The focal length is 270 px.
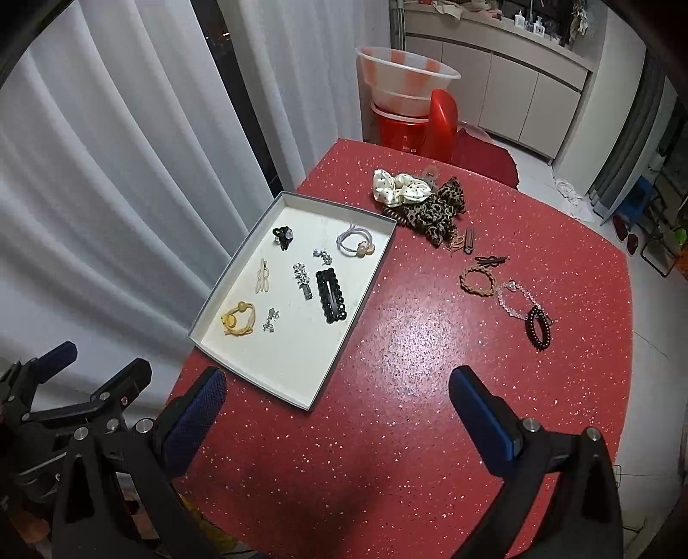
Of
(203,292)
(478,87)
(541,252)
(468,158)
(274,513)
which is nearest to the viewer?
(274,513)

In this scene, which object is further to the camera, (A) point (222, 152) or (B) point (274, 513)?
(A) point (222, 152)

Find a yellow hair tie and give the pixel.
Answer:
[239,318]

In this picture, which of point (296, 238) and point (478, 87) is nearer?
point (296, 238)

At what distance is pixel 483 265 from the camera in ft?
1.205

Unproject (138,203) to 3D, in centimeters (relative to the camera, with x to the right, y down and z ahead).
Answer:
(-35.2, -16.0, 35.3)

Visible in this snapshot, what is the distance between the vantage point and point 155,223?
1.312 feet

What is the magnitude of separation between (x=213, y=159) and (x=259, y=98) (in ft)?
0.706

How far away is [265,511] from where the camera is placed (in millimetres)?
256

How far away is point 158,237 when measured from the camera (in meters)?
0.420

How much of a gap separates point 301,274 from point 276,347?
0.371 ft

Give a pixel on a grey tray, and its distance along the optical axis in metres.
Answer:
(362, 295), 0.369 metres

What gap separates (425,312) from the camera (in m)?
0.350

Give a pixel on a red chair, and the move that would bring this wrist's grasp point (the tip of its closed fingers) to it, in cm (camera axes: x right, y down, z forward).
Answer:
[442,124], offset (32.6, -56.0, 52.2)

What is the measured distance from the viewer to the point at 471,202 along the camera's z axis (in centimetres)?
42.4

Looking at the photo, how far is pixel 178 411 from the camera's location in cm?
7.6

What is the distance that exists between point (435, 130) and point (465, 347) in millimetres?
706

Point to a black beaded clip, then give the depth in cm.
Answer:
(330, 294), 37.0 cm

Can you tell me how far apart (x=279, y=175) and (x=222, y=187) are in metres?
0.316

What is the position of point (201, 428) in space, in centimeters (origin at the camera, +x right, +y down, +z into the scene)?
(-5.4, 5.3, 8.5)

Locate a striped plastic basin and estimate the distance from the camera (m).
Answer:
(404, 81), 0.758 m

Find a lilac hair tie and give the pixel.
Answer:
(354, 242)

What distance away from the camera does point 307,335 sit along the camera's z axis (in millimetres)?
354
